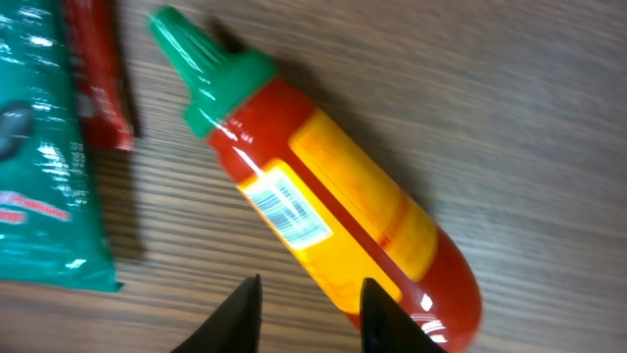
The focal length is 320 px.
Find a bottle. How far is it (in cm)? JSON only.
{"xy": [358, 233], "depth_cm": 11.6}
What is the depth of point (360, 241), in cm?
11.7
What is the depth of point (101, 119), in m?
0.140
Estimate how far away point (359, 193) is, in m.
0.116
